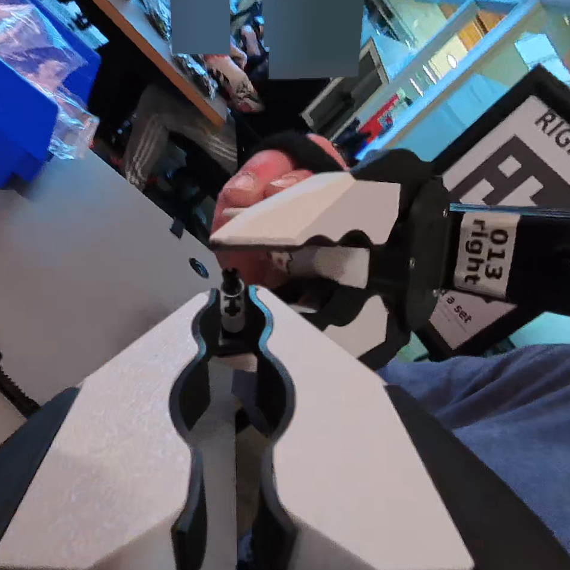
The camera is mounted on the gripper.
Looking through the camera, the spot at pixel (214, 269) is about 26.9 in away.
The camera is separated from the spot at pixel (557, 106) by 25.4 in.
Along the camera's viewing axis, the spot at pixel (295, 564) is 2.6 in out.
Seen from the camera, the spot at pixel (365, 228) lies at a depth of 7.7 in.
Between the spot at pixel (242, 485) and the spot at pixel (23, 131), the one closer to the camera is the spot at pixel (23, 131).
